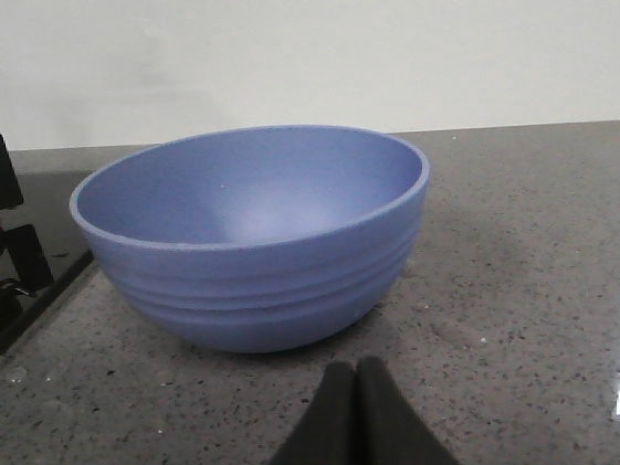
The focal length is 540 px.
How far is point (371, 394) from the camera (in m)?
0.096
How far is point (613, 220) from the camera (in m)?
0.346
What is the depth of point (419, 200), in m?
0.210
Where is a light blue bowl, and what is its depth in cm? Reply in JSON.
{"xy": [200, 209], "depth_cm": 28.7}
